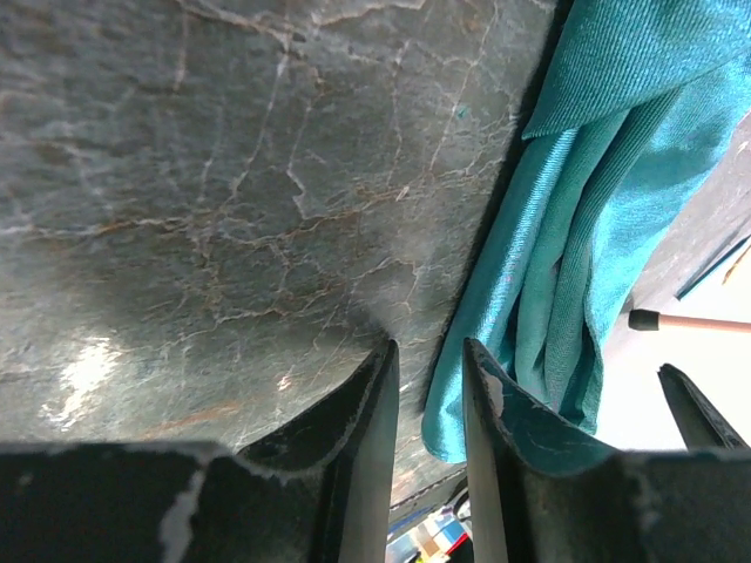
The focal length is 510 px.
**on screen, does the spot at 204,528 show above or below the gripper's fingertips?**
Below.

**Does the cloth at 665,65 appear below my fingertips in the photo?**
No.

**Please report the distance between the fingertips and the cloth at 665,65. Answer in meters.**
0.093 m.

